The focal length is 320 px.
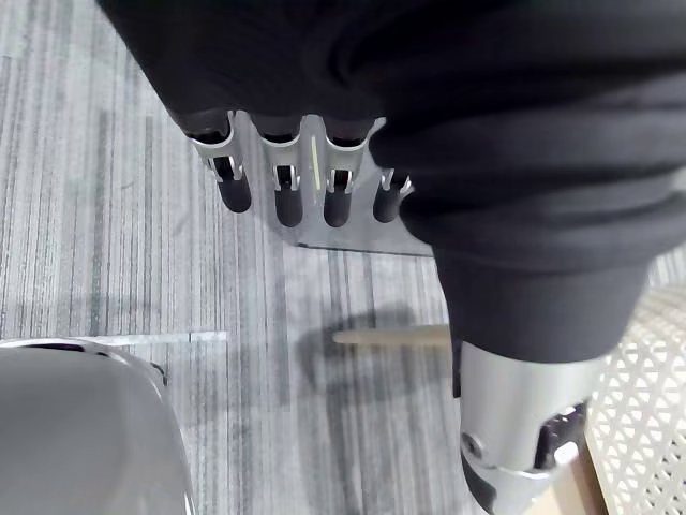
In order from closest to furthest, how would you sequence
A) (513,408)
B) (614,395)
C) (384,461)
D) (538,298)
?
(538,298) < (513,408) < (614,395) < (384,461)

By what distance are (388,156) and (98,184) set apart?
0.613m

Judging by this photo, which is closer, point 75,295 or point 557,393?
point 557,393

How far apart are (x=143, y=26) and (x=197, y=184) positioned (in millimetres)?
579

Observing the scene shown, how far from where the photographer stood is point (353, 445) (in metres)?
0.598

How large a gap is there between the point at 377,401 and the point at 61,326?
52.6 cm

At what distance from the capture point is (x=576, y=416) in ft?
0.278

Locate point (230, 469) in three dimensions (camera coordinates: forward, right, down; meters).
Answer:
(0.510, -0.189, 0.316)

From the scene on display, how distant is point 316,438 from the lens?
1.881 ft

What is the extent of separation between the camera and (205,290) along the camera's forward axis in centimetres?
54.6

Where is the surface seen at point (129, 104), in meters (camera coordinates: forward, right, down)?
(0.552, -0.379, -0.277)

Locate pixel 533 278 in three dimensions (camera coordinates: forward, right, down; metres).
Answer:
(0.062, 0.035, 0.002)

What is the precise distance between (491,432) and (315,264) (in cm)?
56.0

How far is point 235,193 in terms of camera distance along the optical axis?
6.01 inches

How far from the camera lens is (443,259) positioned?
7.4 cm

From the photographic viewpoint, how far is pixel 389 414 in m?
0.639

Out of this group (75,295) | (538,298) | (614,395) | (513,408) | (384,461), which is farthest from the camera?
(384,461)

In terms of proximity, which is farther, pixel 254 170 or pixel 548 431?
pixel 254 170

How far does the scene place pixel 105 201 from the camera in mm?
512

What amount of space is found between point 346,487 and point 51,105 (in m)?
0.795

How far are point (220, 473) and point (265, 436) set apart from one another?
80 mm

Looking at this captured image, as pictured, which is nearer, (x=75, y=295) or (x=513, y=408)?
(x=513, y=408)

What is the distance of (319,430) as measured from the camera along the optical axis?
0.578 metres
